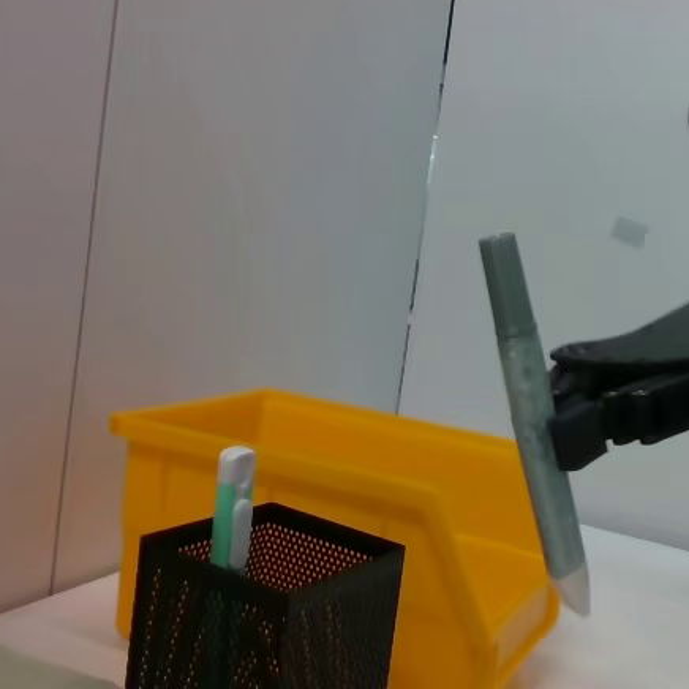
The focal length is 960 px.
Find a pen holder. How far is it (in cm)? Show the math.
Pixel: (256, 602)
Edge pixels: (136, 596), (399, 596)
Size in the image = 399 - 136 = 263 px
Physical size ~ 9.6 cm
Depth = focal length * physical size / size in the image = 960 * 9.6 / 263 = 35.0 cm
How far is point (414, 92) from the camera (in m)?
0.853
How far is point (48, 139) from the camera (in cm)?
50.5
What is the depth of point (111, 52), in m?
0.535
